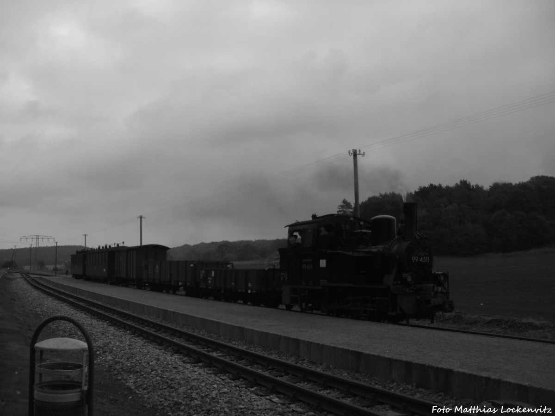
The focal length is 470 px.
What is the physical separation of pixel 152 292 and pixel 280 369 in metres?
26.0

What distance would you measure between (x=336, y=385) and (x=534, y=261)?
45.4m

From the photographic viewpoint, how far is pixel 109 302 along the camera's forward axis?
84.5 feet

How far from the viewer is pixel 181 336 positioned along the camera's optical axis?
13484 mm

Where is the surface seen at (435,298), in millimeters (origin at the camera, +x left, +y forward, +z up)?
(-4614, 13758, -2647)

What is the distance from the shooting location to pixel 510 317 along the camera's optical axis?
59.2 ft

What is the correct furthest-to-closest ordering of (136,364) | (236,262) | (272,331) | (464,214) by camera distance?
1. (236,262)
2. (464,214)
3. (272,331)
4. (136,364)

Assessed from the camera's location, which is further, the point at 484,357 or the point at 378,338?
the point at 378,338

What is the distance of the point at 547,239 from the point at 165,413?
5716 cm

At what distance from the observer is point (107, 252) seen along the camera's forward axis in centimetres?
4575

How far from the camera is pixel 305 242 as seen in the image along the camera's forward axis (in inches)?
674

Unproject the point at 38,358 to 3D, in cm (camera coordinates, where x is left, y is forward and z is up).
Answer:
(499, 987, -314)

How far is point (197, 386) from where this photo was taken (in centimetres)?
805

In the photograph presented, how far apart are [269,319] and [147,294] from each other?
688 inches

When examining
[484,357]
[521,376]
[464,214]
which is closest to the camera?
[521,376]

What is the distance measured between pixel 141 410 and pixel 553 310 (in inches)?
738

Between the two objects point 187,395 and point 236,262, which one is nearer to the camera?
point 187,395

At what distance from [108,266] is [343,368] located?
40.9 meters

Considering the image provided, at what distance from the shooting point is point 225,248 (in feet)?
241

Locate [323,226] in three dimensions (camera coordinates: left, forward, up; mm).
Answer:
(-1601, 16438, -652)

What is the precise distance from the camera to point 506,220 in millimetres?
50406

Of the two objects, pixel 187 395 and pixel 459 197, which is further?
pixel 459 197

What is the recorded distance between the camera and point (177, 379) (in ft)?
28.2
